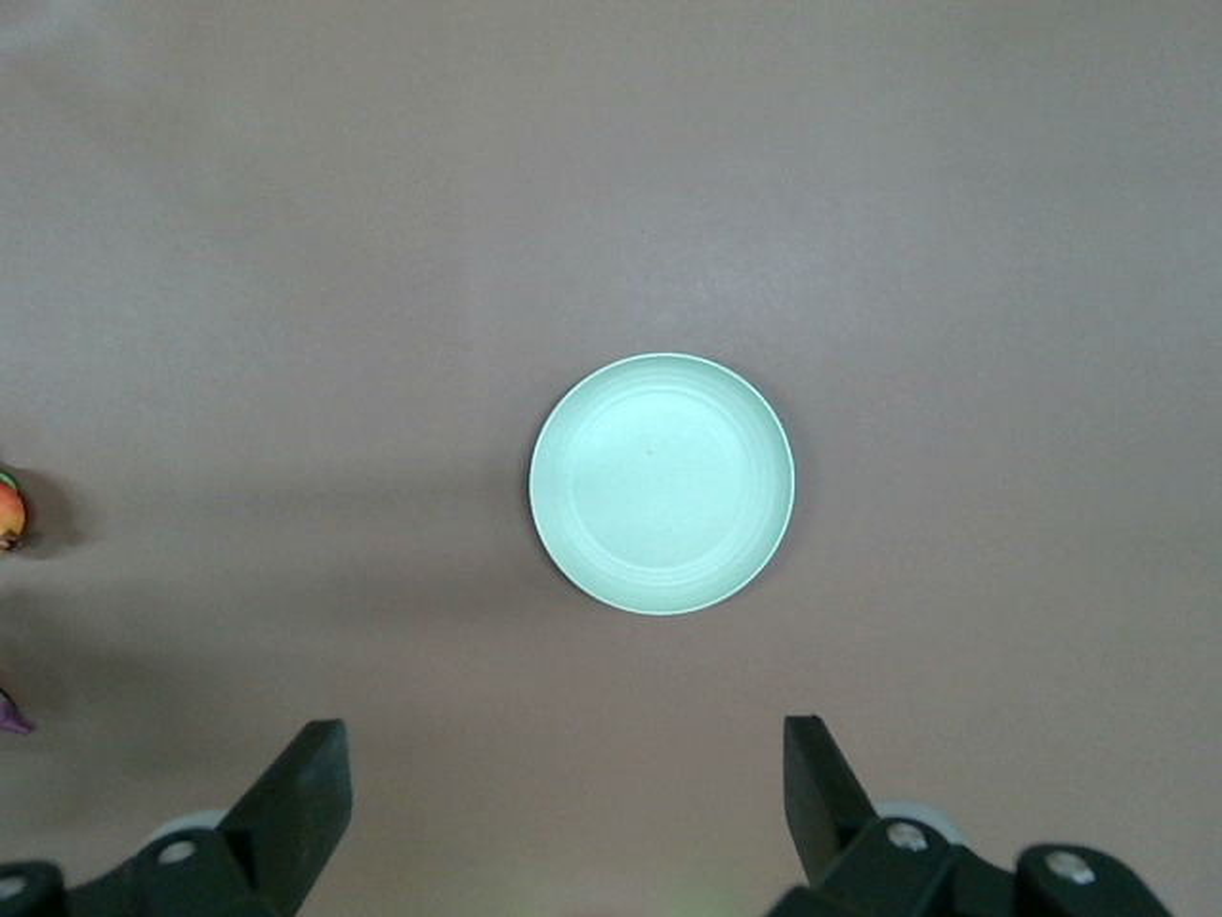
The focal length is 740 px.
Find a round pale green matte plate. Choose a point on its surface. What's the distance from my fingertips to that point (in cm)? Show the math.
Where the fingertips would meet: pixel (567, 730), depth: about 16.4 cm
Round pale green matte plate: pixel (663, 459), depth: about 63.8 cm
Forward = object depth - fingertip depth = 63.8 - 16.4 = 47.4 cm
Right of the fingertips: about 5.2 cm
Down from the fingertips: about -6.2 cm
Straight-line distance = sqrt(forward^2 + right^2 + down^2) = sqrt(47.4^2 + 5.2^2 + (-6.2)^2) = 48.1 cm
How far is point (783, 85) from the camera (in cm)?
60.4
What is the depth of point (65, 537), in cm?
64.7
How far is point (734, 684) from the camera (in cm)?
67.2
